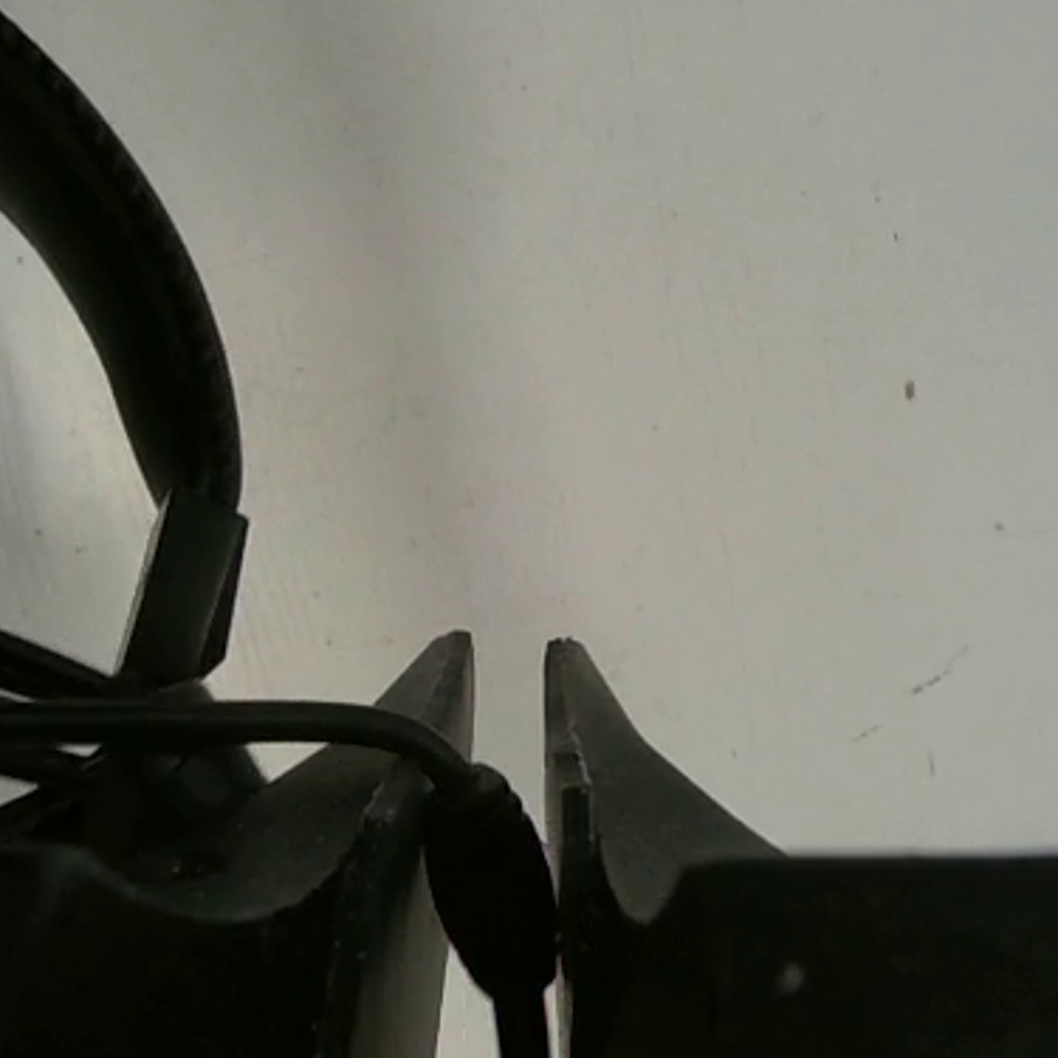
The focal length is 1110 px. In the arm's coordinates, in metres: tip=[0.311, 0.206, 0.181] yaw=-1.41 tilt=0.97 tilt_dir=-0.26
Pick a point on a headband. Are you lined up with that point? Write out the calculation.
Headband: pixel (74, 176)
Where the gripper would land, going straight down: (210, 587)
Gap right in the picture ≈ -0.052 m
Gap up in the picture ≈ 0.062 m
Picture right, in the arm's axes = (cos(yaw), sin(yaw)) = (cos(-1.41), sin(-1.41)) = (0.160, -0.987)
Picture up, in the arm's axes = (-sin(yaw), cos(yaw)) = (0.987, 0.160)
Move = gap right × picture right + gap up × picture up = -0.052 × (0.160, -0.987) + 0.062 × (0.987, 0.160) = (0.053, 0.061) m
Goal = tip + move = (0.311, 0.206) + (0.053, 0.061) = (0.364, 0.267) m
Distance to move = √(0.053² + 0.061²) = 0.081 m
Lined up (within 0.02 m)? 0.081 ≥ 0.02, so no
